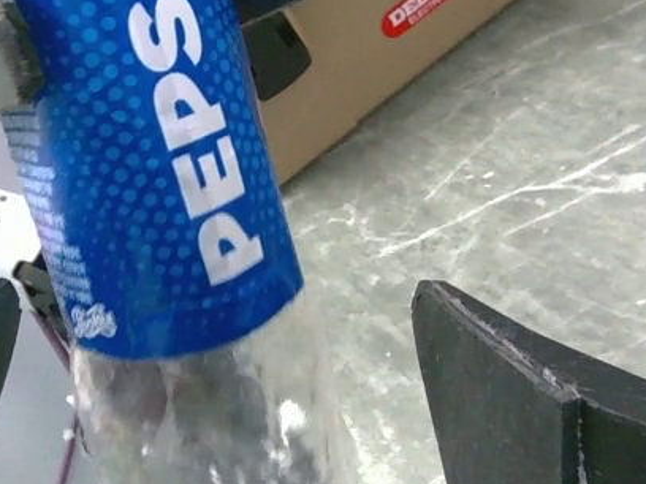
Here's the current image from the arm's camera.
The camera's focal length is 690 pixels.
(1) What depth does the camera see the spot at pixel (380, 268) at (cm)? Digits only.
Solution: 48.6
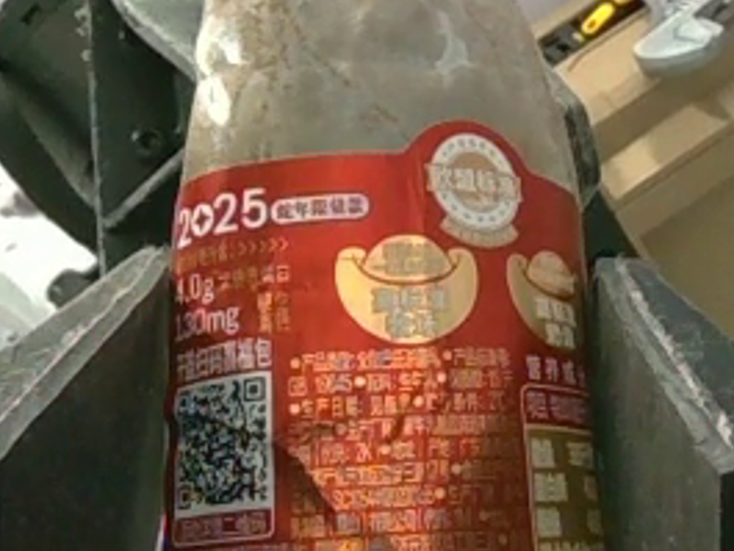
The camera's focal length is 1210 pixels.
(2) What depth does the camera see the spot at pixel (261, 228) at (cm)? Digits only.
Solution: 13.0
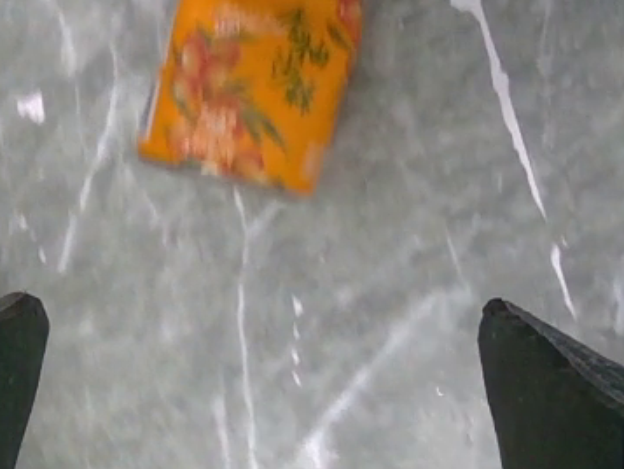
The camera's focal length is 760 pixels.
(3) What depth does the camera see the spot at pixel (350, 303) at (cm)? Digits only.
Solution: 30.1
